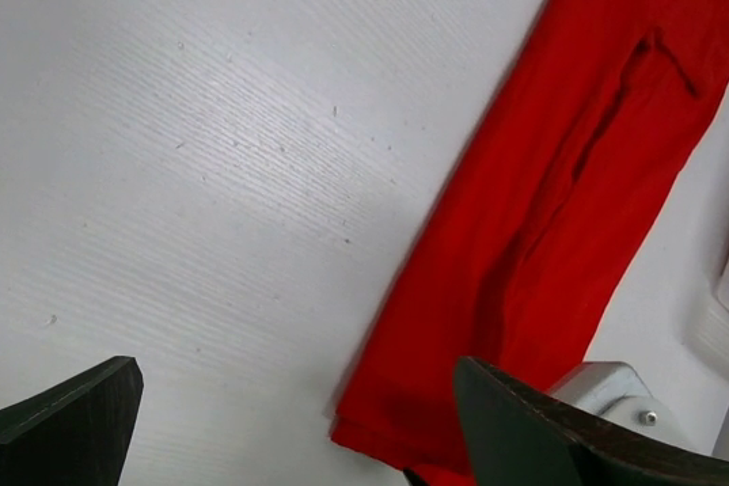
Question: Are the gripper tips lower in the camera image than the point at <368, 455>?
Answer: no

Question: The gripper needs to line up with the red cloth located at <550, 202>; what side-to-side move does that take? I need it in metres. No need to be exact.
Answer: right by 0.18

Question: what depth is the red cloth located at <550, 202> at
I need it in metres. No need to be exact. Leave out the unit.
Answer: 0.39

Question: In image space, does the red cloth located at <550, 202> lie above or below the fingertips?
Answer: above

